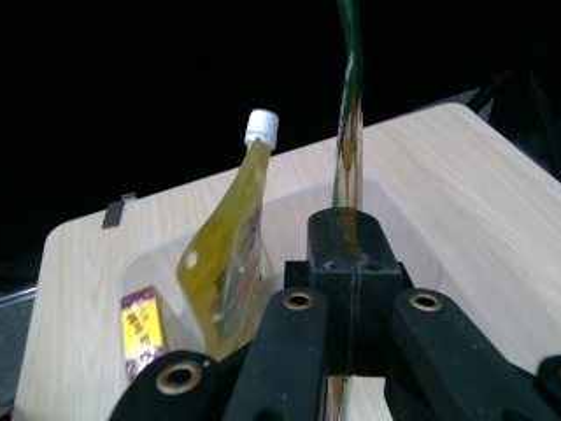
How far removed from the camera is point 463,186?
1.448 feet

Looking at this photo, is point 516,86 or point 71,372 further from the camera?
point 516,86

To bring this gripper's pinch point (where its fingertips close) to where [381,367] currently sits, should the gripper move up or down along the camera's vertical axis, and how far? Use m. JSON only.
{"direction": "down", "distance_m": 0.027}

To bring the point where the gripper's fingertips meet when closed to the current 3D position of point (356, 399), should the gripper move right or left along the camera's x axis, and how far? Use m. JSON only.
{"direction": "right", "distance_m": 0.047}

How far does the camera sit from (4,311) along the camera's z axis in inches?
49.77

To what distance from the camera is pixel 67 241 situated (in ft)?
1.61

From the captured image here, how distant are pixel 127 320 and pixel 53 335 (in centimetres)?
21.3

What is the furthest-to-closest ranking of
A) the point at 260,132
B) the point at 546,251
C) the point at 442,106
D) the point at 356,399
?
the point at 442,106
the point at 546,251
the point at 356,399
the point at 260,132

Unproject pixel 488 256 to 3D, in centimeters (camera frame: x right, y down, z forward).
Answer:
(21.1, 4.7, 37.3)

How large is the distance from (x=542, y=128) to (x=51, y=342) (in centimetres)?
145.4

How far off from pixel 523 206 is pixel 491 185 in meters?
0.04

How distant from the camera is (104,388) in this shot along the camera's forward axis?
1.154 feet

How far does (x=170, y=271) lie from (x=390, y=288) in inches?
11.99

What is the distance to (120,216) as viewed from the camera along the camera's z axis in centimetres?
50.5

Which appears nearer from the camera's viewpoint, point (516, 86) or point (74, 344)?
point (74, 344)

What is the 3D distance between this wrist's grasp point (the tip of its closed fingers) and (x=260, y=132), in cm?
14.0

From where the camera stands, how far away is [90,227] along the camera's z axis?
501mm

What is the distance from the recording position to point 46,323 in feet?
1.35

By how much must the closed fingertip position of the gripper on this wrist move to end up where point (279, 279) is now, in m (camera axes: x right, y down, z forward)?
(-0.015, 0.064, 0.281)

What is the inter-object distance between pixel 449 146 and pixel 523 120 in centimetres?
108.9

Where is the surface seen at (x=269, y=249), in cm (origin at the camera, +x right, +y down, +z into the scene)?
(-1.0, 3.9, 37.9)

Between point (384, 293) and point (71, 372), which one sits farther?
point (71, 372)

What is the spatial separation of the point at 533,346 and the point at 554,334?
0.076ft

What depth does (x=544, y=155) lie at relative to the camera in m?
1.29

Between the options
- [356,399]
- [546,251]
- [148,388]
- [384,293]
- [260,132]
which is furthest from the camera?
[546,251]

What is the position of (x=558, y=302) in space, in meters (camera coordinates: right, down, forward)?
(0.252, 0.083, 0.329)

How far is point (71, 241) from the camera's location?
48.9 centimetres
